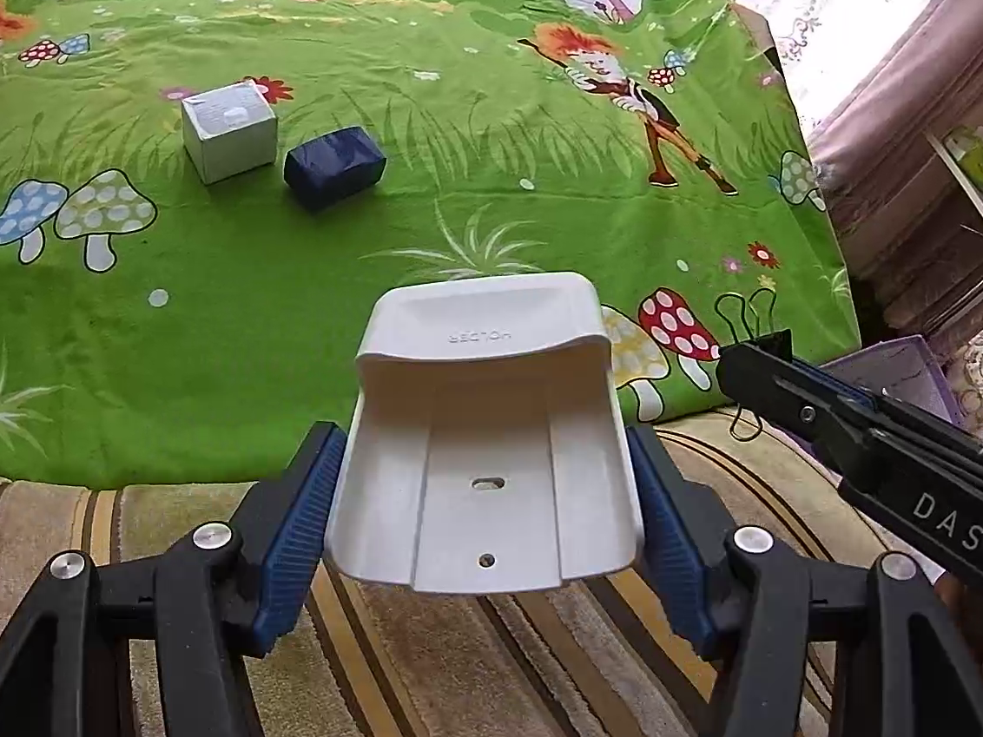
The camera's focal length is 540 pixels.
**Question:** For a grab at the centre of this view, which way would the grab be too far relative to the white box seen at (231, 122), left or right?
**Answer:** Right

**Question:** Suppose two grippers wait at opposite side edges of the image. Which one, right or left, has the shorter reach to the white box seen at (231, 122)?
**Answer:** Left

